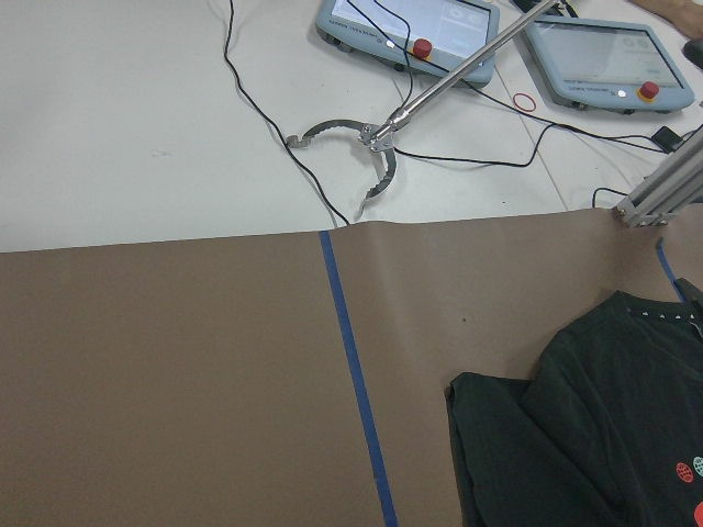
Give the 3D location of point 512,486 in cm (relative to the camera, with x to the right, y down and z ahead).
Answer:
(13.4, 18.5, 42.8)

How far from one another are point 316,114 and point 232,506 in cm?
54.3

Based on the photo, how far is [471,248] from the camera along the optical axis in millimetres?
548

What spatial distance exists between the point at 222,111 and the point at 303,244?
31.1 centimetres

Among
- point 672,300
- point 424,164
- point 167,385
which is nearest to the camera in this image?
point 167,385

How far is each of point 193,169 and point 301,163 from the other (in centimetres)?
14.0

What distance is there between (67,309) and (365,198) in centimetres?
37.6

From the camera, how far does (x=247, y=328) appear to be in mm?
451

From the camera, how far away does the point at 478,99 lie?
0.84m

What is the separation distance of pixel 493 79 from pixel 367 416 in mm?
670

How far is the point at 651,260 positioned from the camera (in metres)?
0.60

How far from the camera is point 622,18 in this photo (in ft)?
3.52

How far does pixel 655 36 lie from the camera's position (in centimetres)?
99.6

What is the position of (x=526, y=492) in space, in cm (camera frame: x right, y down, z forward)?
(14.7, 19.0, 42.8)

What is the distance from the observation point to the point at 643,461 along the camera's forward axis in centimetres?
46.5

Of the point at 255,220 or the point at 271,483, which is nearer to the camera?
the point at 271,483

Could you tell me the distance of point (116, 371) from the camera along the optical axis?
41.0 centimetres

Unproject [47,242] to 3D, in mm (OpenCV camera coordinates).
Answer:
(-330, -27, 554)

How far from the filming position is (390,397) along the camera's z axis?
447mm

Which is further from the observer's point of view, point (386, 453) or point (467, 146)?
point (467, 146)

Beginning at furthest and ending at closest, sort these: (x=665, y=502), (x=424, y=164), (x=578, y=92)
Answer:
(x=578, y=92) → (x=424, y=164) → (x=665, y=502)

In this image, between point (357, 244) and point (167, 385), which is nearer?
point (167, 385)

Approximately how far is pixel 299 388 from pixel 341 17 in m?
0.64
